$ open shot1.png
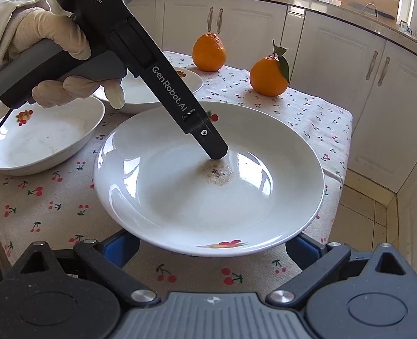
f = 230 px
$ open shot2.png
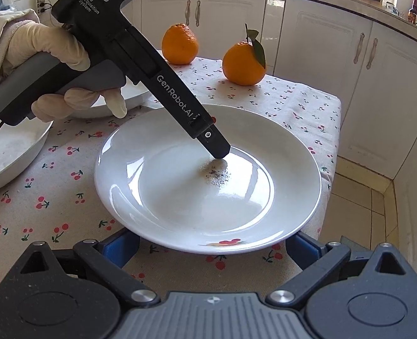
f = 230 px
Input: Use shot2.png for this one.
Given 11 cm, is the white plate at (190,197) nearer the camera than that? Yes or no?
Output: No.
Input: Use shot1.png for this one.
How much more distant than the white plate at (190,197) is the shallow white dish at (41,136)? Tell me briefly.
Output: Just about 9.6 cm.
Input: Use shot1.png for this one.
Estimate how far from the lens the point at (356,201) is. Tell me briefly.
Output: 102.2 cm from the camera.
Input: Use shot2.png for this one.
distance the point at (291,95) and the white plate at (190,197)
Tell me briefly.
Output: roughly 31.8 cm
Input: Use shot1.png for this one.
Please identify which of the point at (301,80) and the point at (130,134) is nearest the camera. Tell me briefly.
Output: Looks like the point at (130,134).
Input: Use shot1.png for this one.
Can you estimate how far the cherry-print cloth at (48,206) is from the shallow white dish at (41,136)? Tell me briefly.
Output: My estimate is 13.1 cm.
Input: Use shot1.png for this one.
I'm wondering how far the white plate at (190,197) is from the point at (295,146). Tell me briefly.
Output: Around 9.4 cm, point to point.
